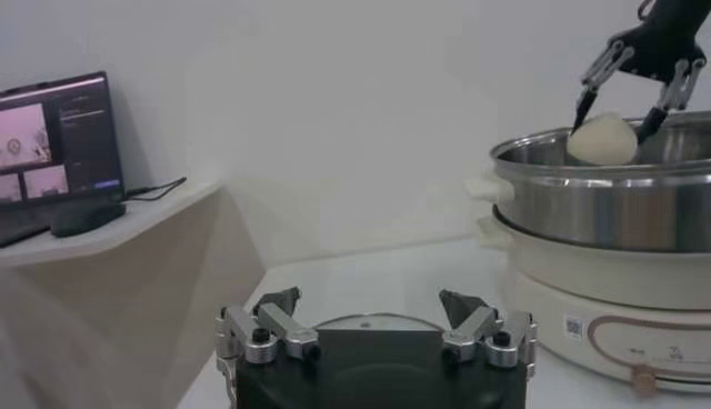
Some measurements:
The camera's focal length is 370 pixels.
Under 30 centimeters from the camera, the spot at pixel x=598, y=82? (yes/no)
No.

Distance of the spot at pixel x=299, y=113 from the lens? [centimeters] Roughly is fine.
72 centimeters.

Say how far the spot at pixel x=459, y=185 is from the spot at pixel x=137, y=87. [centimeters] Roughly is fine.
68 centimeters.

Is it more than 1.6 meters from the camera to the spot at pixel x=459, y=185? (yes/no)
No.

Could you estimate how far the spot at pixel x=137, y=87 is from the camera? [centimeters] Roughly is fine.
74 centimeters.

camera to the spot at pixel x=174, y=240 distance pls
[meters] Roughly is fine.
0.82 meters.

